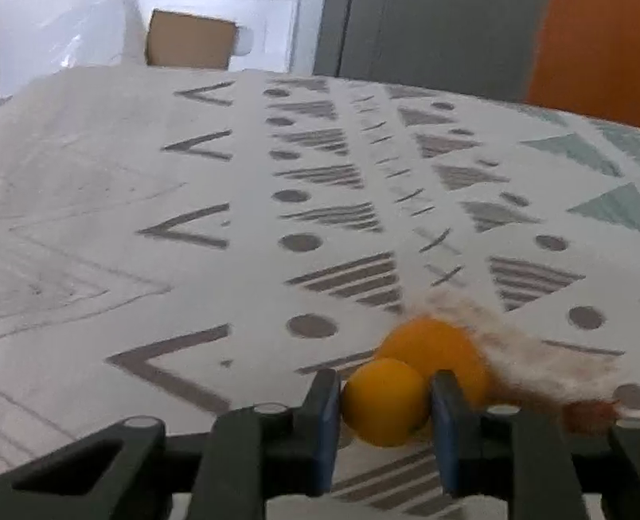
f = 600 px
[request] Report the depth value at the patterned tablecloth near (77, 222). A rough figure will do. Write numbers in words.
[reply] twenty-six centimetres
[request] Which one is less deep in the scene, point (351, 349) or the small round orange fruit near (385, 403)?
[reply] the small round orange fruit near (385, 403)
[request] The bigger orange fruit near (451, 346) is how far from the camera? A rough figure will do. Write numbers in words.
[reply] eighteen centimetres
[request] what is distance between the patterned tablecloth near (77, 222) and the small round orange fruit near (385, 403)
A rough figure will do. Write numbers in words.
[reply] nineteen centimetres
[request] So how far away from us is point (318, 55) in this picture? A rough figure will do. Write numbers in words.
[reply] one hundred sixty centimetres
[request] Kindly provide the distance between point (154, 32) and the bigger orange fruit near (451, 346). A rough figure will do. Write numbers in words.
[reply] one hundred fifty-four centimetres
